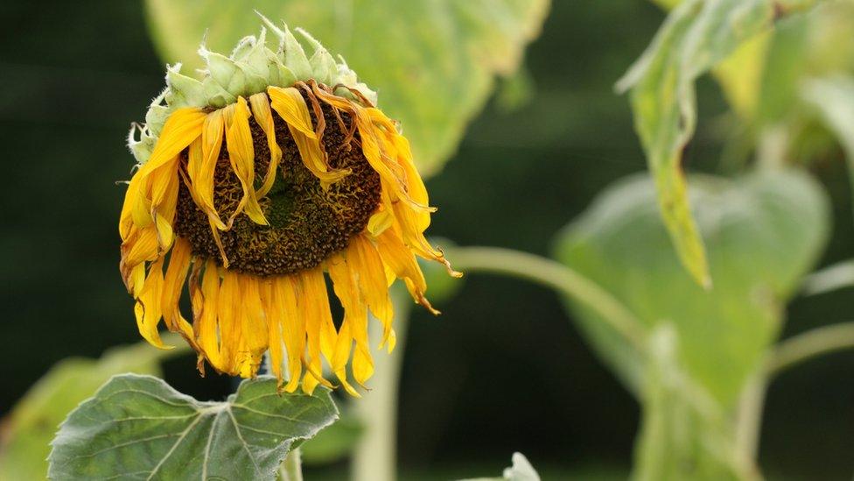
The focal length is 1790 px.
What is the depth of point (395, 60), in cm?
106.3
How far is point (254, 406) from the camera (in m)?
0.738
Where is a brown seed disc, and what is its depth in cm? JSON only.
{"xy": [285, 205], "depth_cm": 76.4}
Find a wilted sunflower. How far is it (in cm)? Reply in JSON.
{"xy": [271, 214], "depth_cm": 76.1}
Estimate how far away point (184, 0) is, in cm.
107.8
